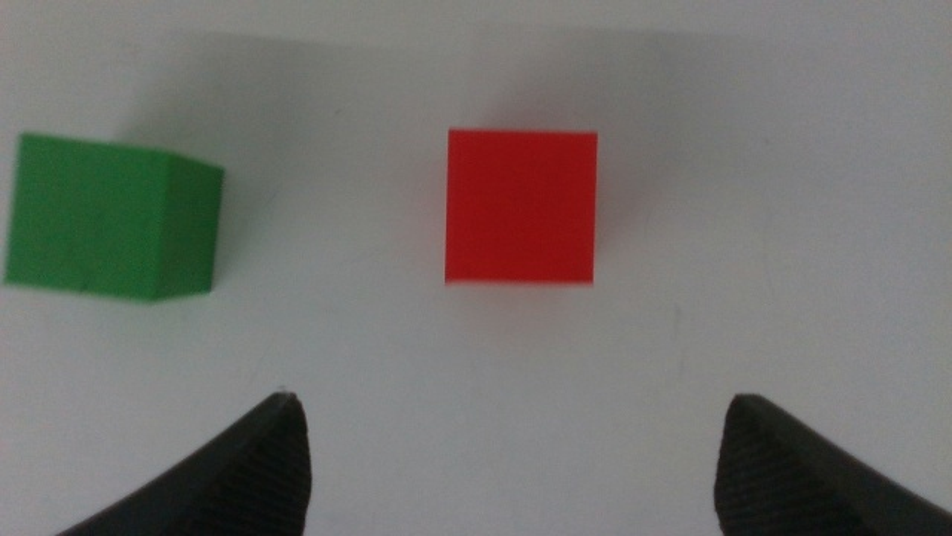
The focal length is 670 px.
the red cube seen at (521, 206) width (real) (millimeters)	48
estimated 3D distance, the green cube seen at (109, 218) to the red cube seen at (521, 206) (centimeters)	13.5
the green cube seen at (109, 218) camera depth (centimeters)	22.2
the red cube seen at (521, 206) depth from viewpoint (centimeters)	21.8
